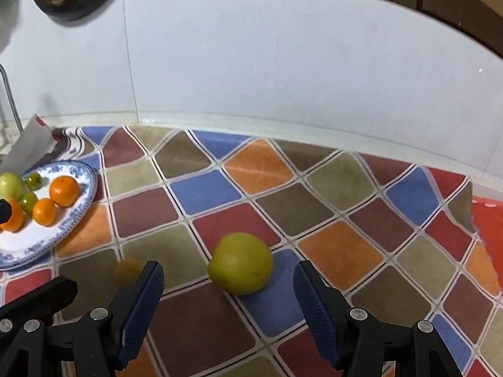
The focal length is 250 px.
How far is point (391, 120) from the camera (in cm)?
26.6
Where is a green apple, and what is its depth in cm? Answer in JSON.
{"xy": [241, 262], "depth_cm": 17.3}
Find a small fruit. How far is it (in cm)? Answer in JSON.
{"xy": [64, 188], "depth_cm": 26.0}
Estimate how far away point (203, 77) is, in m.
0.305
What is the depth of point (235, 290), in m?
0.179
